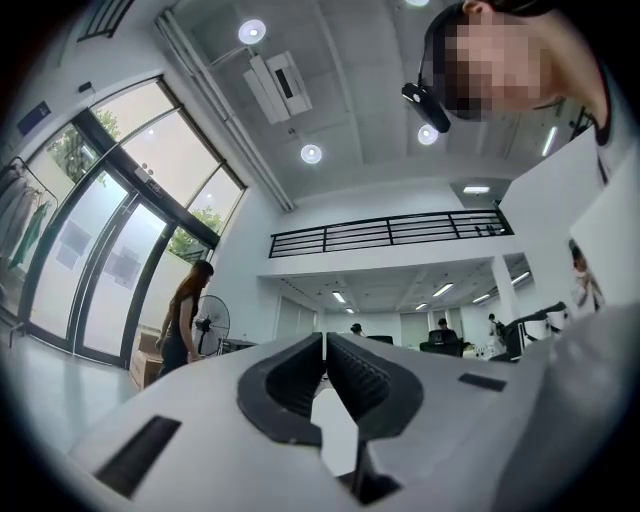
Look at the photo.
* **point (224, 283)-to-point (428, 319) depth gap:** 3.07 m
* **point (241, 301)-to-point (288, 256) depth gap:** 0.60 m
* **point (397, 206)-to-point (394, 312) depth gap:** 2.82 m
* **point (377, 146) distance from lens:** 4.00 m
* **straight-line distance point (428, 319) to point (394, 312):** 1.65 m
